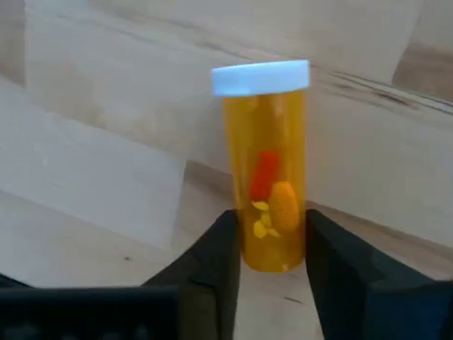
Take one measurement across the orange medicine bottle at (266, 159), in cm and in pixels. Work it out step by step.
Actual size: about 6.3 cm
Opposite edges: (259, 63), (275, 271)
Apparent size = sqrt((275 - 259)^2 + (271 - 63)^2) = 209 px
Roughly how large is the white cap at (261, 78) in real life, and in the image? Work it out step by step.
Actual size: about 2.7 cm
Opposite edges: (213, 83), (308, 74)
Apparent size = sqrt((308 - 213)^2 + (83 - 74)^2) = 95 px
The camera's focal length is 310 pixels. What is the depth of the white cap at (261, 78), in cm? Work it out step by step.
Distance = focal length * actual size / apparent size = 310 * 2.7 / 95 = 8.8 cm
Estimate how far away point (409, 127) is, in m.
0.092
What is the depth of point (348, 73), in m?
0.091
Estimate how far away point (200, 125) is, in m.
0.106
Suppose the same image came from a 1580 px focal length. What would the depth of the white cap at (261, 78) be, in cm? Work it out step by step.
Distance = focal length * actual size / apparent size = 1580 * 2.7 / 95 = 44.9 cm
